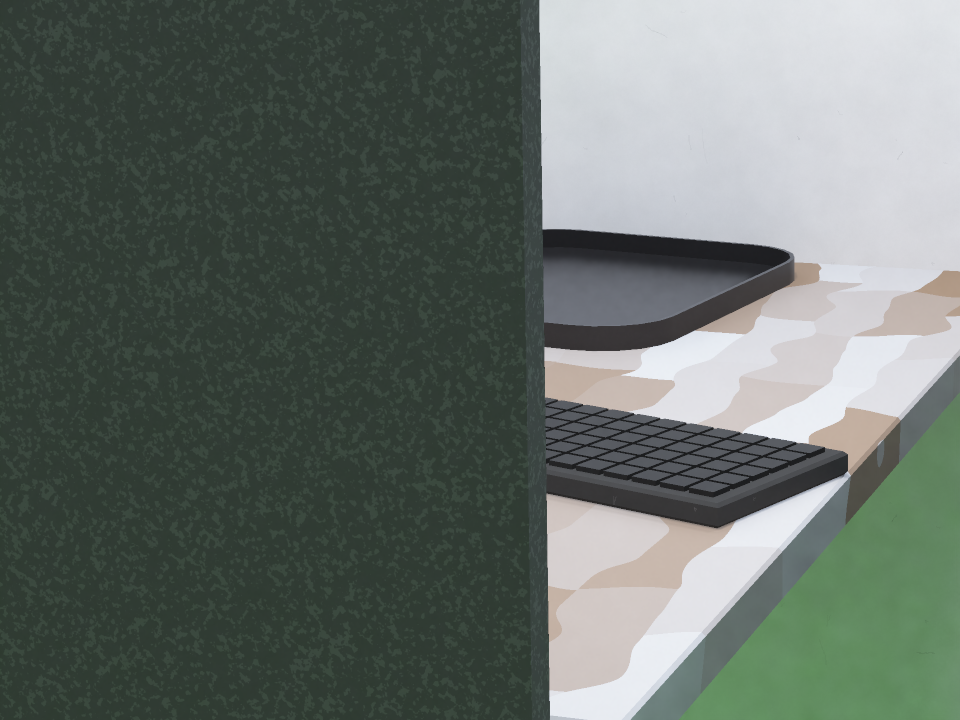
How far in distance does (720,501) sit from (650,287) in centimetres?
59.8

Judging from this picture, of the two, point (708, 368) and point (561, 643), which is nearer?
point (561, 643)

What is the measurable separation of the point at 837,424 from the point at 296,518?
2.195 ft

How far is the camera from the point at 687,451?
5.116 ft

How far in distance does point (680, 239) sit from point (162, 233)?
1.133 m

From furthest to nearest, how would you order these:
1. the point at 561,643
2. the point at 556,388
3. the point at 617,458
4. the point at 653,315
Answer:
1. the point at 653,315
2. the point at 556,388
3. the point at 617,458
4. the point at 561,643

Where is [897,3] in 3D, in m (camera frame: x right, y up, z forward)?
(0.313, 0.267, 2.076)

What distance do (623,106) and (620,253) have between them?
115mm

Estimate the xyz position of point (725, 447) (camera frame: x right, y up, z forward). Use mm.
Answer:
(139, -50, 1566)

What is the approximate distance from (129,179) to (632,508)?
0.513 meters

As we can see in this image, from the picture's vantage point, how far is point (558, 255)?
218.0cm

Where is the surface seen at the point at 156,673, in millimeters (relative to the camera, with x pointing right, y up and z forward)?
(-130, -126, 1111)

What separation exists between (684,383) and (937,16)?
0.447 meters

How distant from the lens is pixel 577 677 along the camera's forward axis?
1.254 metres

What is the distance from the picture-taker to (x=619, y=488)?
1507 millimetres

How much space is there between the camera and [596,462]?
154.1 cm

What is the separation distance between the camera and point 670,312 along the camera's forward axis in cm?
197.2

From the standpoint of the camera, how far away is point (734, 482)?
58.92 inches

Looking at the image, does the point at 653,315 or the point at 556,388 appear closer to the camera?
the point at 556,388

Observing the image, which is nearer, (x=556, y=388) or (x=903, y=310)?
(x=556, y=388)

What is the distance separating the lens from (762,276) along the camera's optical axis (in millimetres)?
2024

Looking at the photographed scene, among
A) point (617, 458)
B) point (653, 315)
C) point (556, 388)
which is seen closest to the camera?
point (617, 458)

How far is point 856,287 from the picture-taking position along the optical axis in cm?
205.6
